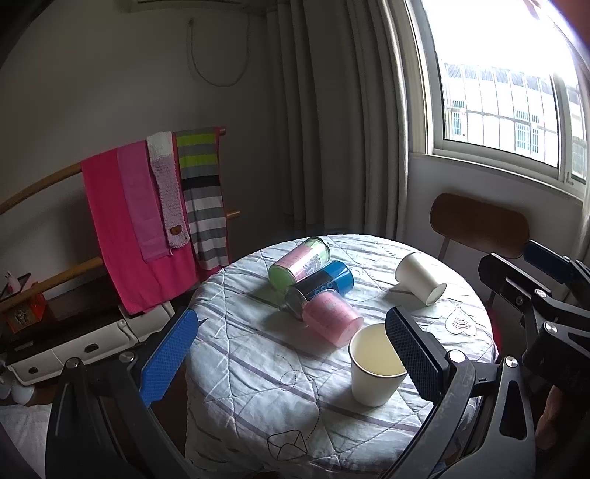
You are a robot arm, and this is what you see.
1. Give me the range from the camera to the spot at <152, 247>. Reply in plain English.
The camera is separated from the spot at <152, 247> by 92.6 centimeters.
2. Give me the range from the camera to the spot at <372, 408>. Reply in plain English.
The camera is separated from the spot at <372, 408> by 19.5 centimeters.
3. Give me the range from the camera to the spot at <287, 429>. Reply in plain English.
The camera is separated from the spot at <287, 429> by 18.4 centimeters.
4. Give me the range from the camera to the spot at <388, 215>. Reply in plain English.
The camera is separated from the spot at <388, 215> by 93.9 centimeters.
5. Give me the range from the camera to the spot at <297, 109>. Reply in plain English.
The camera is separated from the spot at <297, 109> by 113.5 centimeters.
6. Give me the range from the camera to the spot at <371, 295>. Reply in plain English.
The camera is separated from the spot at <371, 295> by 38.8 centimeters.
